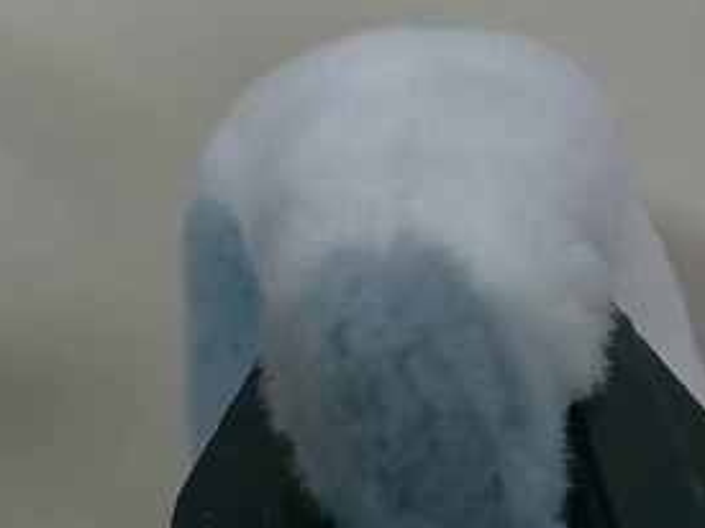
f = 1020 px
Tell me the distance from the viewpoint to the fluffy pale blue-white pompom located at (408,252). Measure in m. Approximately 0.067 m.
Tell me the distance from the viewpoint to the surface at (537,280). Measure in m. Approximately 0.069 m.
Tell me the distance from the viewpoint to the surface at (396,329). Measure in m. Approximately 0.064 m.
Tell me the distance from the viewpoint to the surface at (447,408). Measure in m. Approximately 0.063 m.
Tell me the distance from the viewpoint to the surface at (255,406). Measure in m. Approximately 0.071 m.
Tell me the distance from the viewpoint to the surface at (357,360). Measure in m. Approximately 0.064 m.
